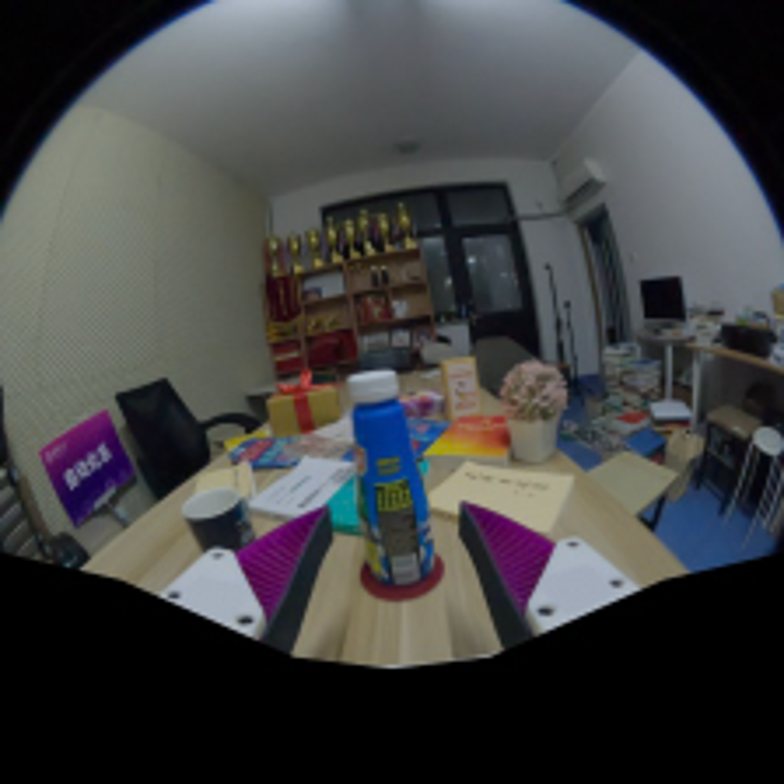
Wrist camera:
the blue plastic bottle at <390, 491> physical width ... 0.052 metres
the blue plastic bottle at <390, 491> observed depth ... 0.239 metres
lens-to-white cap at <376, 386> distance ... 0.237 metres
